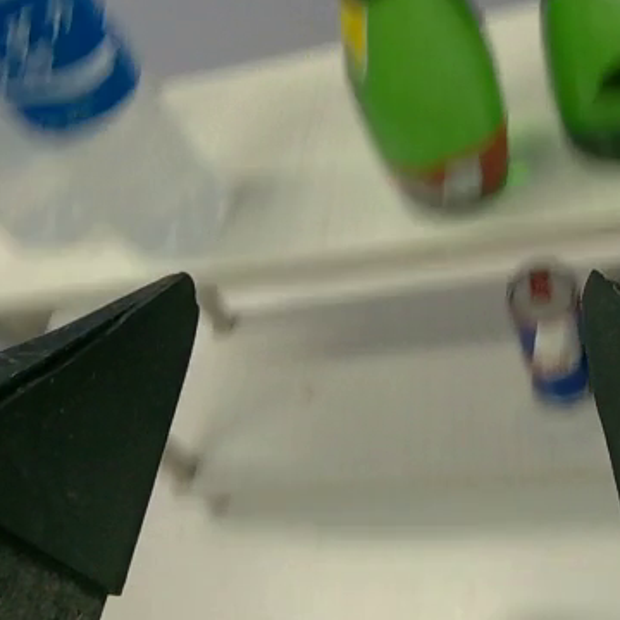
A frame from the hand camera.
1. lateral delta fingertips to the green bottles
Right by 9 mm
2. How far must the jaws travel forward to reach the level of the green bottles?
145 mm
